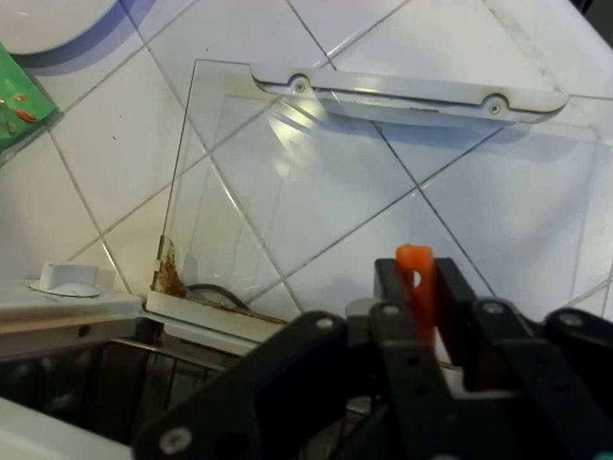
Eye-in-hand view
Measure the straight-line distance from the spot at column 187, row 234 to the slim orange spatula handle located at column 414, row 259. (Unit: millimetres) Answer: 230 millimetres
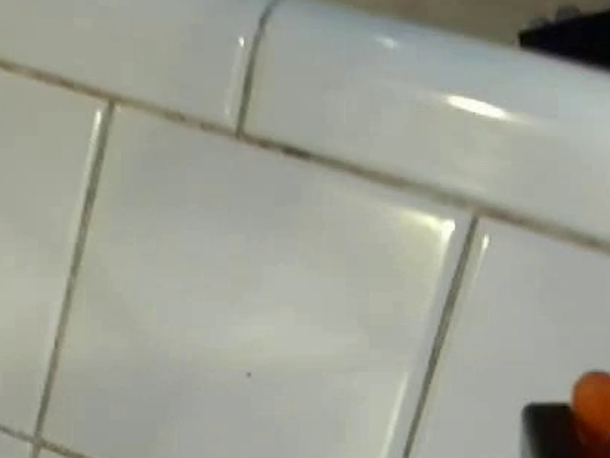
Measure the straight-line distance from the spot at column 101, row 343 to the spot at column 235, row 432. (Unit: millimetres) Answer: 50 millimetres
